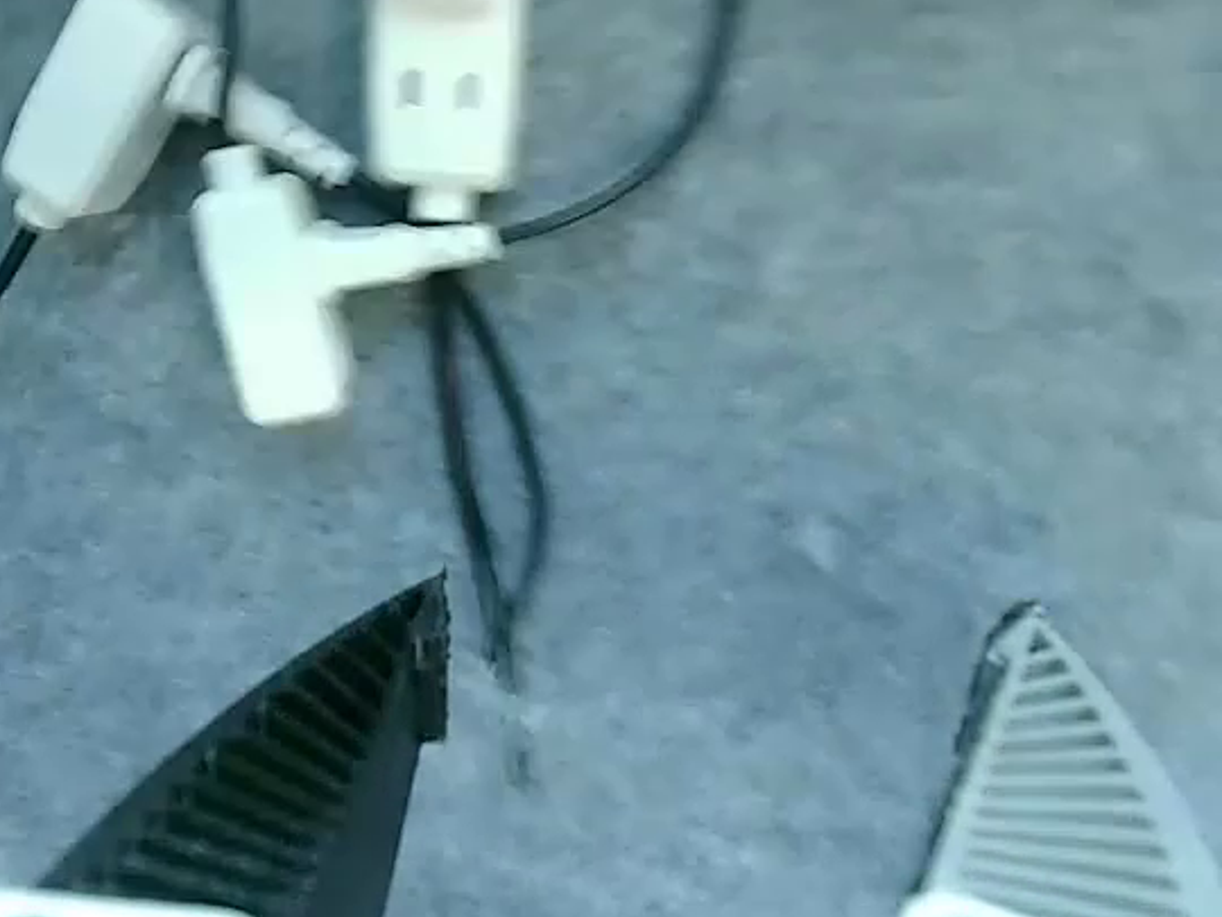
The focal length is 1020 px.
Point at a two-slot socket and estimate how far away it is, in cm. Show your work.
Position in the image: (446, 53)
Edges: (365, 74), (523, 74)
Span in the image = 523 - 365 = 158 px
True span ≈ 3.3 cm
Depth = focal length × true span / span in the image = 1020 × 3.3 / 158 = 21.3 cm
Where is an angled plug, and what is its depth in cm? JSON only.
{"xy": [277, 313], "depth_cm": 21.3}
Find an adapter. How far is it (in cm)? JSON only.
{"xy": [98, 87], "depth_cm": 21.4}
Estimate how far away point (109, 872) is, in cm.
8.3
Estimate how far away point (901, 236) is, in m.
0.23
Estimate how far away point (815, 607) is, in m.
0.25
